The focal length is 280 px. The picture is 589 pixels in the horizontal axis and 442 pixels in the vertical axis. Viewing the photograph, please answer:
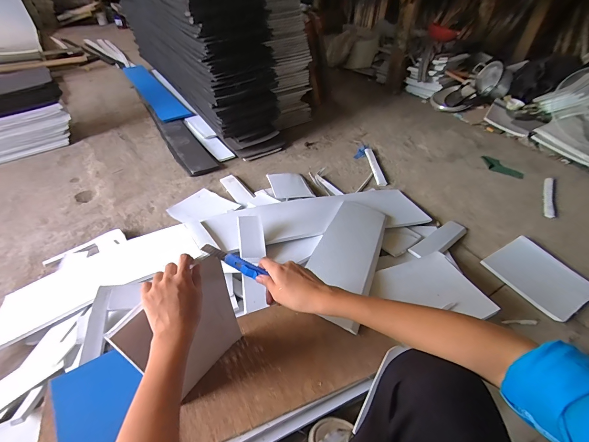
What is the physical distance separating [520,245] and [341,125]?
1.008m

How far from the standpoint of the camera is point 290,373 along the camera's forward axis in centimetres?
60.2

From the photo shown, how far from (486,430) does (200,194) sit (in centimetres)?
107.5

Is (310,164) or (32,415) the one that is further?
(310,164)

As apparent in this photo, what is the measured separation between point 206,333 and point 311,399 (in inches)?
9.74

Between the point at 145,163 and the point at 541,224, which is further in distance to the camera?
the point at 145,163

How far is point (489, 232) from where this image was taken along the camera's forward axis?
104.6cm

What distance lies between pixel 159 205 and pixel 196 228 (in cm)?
32.7

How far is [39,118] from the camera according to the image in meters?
1.323

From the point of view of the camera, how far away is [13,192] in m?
1.169

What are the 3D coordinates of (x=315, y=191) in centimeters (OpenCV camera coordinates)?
(8.9, -12.5, 118.9)

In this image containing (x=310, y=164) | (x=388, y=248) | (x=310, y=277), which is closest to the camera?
(x=310, y=277)

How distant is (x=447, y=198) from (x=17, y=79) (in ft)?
6.536

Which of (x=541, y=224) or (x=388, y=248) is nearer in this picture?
(x=388, y=248)

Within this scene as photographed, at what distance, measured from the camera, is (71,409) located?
1.693ft

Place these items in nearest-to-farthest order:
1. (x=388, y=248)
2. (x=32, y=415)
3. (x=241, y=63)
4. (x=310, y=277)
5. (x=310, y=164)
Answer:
(x=310, y=277), (x=32, y=415), (x=388, y=248), (x=241, y=63), (x=310, y=164)

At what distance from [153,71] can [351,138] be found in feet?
5.143

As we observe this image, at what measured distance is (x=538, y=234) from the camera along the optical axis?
3.486ft

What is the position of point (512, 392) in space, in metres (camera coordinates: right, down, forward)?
(0.204, 0.160, 0.266)

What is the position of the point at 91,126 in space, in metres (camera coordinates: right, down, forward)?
(-1.107, -0.516, 1.552)

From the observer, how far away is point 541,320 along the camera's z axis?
0.796 m

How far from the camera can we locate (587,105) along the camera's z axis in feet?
4.898

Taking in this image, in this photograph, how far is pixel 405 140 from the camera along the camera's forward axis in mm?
1447
